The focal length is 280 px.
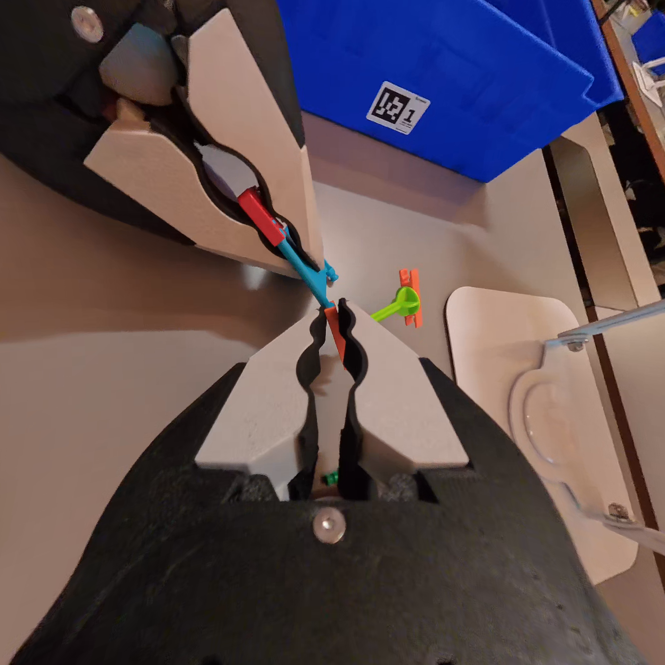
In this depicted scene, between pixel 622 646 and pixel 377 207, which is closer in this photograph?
pixel 622 646

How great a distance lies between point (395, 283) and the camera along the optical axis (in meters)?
0.214

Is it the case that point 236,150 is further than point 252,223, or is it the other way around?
point 252,223

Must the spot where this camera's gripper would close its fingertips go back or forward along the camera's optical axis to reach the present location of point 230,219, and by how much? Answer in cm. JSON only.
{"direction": "back", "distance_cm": 3.8}

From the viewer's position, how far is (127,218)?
0.336ft

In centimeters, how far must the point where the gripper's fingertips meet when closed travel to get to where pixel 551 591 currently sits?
12.7

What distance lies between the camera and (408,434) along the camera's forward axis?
70mm

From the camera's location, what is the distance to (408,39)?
0.171 m

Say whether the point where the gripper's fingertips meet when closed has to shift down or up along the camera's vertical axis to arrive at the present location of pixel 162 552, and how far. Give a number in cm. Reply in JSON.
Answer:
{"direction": "down", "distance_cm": 5.1}

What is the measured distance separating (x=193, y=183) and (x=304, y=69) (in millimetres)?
158

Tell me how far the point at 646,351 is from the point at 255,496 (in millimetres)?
462

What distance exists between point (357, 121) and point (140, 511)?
0.906ft

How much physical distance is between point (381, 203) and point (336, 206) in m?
0.042

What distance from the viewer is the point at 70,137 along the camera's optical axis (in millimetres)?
84

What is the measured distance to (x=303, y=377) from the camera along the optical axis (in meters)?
0.095

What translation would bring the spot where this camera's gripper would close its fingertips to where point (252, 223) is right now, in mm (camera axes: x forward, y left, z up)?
(-31, 35, 33)

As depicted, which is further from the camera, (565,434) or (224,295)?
(565,434)

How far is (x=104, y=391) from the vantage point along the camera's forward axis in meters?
0.133

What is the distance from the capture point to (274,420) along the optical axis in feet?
0.240

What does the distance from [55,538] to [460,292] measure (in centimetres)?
27.5

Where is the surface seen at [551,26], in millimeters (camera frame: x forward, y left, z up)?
(250, -197, 274)

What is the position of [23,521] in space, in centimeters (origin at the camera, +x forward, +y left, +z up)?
(11.2, 12.4, -7.6)

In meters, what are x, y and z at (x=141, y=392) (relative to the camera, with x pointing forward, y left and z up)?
(0.138, 0.095, -0.030)

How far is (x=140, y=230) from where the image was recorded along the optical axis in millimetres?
157

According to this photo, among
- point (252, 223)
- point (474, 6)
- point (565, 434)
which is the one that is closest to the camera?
point (252, 223)

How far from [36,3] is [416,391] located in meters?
0.133

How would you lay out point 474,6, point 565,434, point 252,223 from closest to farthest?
point 252,223 → point 474,6 → point 565,434
